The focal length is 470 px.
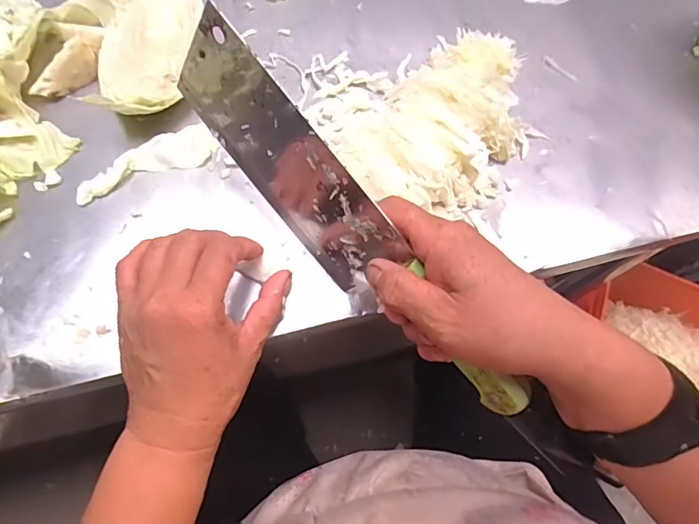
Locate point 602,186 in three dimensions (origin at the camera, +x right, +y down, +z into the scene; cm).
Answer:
(20.6, -6.2, 38.8)

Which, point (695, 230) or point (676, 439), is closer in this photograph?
point (676, 439)

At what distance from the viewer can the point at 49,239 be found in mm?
330

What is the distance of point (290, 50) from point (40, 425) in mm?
830

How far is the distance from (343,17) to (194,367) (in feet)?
1.198

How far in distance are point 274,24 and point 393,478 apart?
0.434 metres

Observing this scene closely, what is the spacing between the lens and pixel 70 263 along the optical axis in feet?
1.061

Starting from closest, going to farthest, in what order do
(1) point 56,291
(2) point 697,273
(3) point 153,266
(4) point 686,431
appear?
(4) point 686,431, (3) point 153,266, (1) point 56,291, (2) point 697,273

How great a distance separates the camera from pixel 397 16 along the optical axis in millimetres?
459

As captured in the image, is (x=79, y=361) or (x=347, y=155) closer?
(x=79, y=361)

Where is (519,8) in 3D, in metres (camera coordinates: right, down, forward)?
(0.171, -0.255, 0.476)

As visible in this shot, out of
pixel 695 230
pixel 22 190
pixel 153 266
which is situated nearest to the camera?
pixel 153 266

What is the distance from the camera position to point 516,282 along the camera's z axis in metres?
0.241

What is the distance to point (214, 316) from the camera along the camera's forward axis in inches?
10.39

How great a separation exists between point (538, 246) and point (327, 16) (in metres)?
0.296

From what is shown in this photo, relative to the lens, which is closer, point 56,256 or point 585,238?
point 56,256

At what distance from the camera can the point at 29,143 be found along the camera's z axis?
14.36 inches

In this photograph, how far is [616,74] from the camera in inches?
17.17

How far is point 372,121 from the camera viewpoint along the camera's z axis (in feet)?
1.210

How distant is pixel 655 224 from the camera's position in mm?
382

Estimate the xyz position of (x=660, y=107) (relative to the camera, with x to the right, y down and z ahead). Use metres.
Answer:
(0.277, -0.138, 0.425)

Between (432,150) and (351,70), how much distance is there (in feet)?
0.413

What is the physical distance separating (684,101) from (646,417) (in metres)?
0.339
